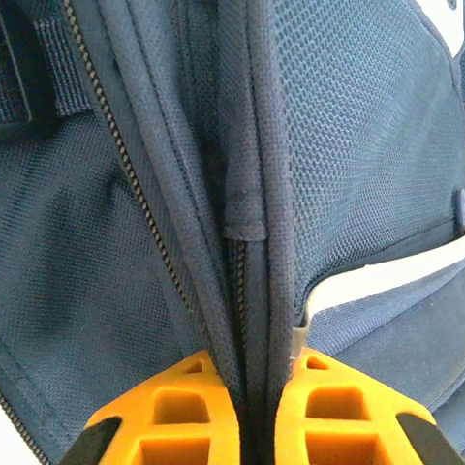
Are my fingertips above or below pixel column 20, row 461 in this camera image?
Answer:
above
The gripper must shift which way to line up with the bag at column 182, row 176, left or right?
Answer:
left
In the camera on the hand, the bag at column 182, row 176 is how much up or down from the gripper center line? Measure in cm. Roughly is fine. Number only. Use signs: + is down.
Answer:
-5
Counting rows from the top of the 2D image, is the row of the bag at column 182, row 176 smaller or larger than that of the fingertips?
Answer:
smaller
